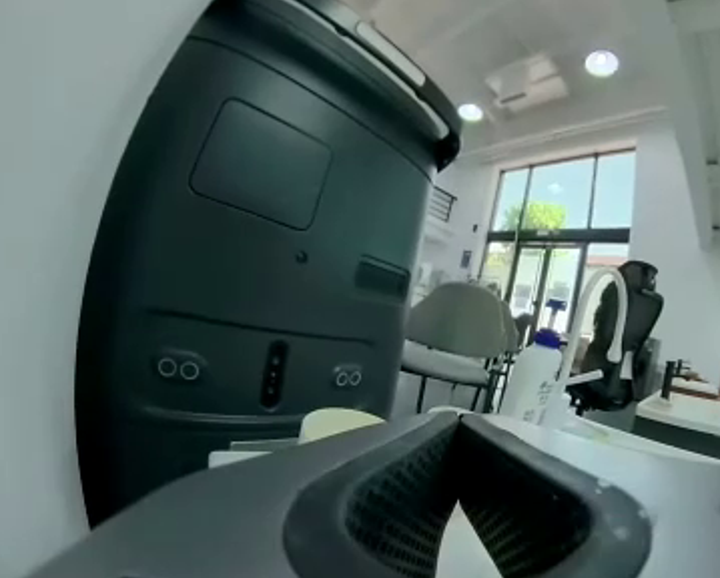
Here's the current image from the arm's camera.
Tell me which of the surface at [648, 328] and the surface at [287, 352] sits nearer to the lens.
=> the surface at [287, 352]
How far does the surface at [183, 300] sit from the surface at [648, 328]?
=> 78.3 in
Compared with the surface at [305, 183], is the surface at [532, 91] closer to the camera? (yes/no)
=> no
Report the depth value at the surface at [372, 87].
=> 16.0 in
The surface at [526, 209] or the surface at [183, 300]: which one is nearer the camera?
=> the surface at [183, 300]
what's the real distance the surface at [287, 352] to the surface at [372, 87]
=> 15.7 in
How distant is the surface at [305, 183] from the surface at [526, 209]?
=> 247.2 in
